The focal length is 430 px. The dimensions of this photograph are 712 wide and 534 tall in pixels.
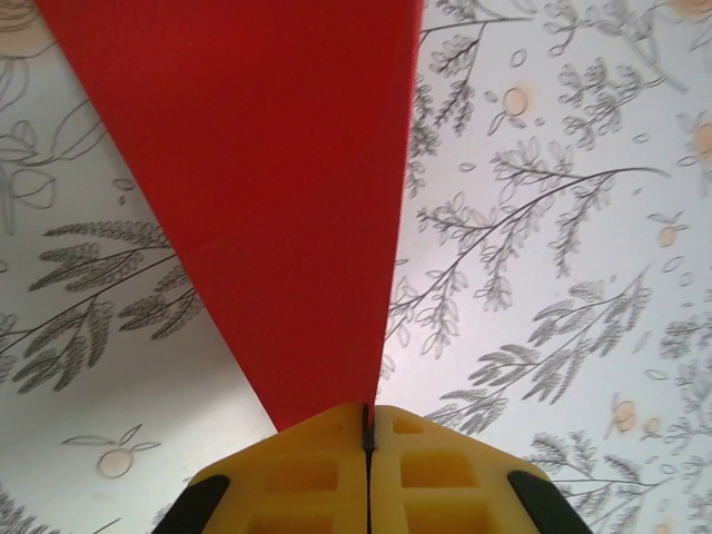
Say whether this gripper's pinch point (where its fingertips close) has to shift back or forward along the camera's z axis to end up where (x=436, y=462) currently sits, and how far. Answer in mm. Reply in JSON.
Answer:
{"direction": "back", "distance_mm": 24}

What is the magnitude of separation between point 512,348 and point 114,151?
0.450ft

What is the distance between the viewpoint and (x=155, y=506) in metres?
0.12

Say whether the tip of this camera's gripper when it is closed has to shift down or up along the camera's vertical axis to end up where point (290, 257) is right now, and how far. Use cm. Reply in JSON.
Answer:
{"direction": "up", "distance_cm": 3.7}

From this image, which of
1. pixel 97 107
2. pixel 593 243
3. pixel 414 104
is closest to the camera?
pixel 97 107

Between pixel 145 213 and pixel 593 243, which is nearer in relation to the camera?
pixel 145 213

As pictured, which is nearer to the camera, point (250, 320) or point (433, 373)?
point (250, 320)

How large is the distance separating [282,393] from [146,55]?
9.6 cm

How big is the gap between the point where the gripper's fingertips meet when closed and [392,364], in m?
0.05

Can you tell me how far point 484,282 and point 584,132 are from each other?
0.214 ft

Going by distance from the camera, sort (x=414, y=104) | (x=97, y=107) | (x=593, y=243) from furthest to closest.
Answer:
(x=593, y=243), (x=414, y=104), (x=97, y=107)

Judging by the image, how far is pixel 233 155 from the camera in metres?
0.12

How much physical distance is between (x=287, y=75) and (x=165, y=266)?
0.200 feet

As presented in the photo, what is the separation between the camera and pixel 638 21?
0.15 meters

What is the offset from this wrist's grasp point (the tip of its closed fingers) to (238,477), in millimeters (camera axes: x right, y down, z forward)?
(-19, -4, -32)

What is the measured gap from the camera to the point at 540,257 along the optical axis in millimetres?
153

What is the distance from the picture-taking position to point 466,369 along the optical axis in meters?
0.15

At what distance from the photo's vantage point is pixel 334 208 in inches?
4.90

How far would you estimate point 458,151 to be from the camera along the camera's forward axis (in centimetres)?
13.7

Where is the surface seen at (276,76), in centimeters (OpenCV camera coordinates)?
(-2.2, -5.2, 11.6)

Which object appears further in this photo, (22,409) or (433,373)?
(433,373)

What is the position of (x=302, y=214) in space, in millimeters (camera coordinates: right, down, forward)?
(-16, -15, 122)

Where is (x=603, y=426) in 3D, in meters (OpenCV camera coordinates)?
(0.099, 0.065, 0.175)

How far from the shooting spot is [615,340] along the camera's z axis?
0.560ft

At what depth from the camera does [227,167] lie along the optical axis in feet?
0.38

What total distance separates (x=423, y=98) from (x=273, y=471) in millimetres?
110

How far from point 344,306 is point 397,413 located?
0.05 m
